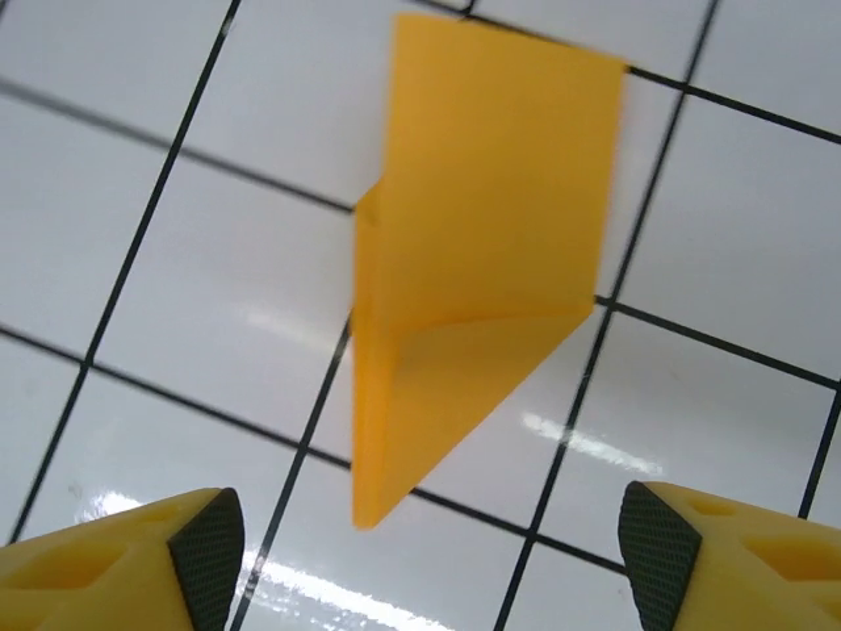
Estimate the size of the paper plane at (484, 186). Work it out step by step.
Real size ≈ 16.6 cm
Endpoints: (445, 455), (508, 32)
Size in the image = sqrt((508 - 445)^2 + (455 - 32)^2) = 428 px
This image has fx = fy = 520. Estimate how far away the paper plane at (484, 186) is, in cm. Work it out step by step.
Depth = focal length * real size / size in the image = 520 * 16.6 / 428 = 20.2 cm
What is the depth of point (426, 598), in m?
0.208
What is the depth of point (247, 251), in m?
0.221
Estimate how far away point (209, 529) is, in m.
0.081
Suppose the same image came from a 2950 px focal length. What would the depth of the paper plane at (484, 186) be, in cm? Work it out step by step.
Depth = focal length * real size / size in the image = 2950 * 16.6 / 428 = 114.4 cm
